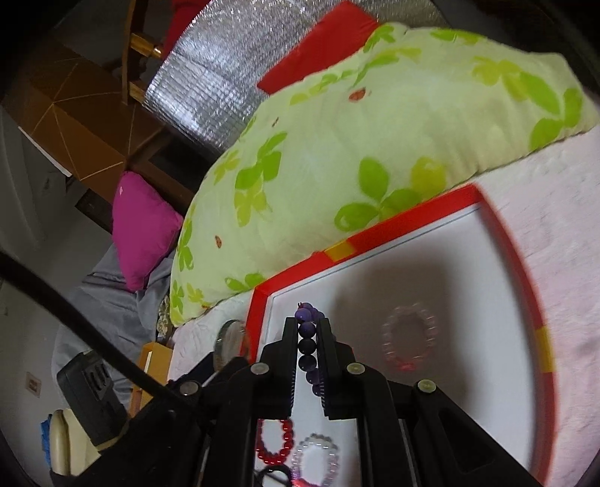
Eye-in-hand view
- Let me know whether the point at (143, 321) is farther from the camera than 1000 mm.
- No.
- Let me know whether the point at (273, 278) is farther from the camera than 200 mm.
- Yes.
- Let me know whether the point at (201, 303) is farther from the camera than 180 mm.
- Yes.
- Let me know whether the point at (352, 275) is farther from the camera than 340 mm.
- No.
- Let me know whether the point at (186, 310) is farther from the camera than 800 mm.
- No.
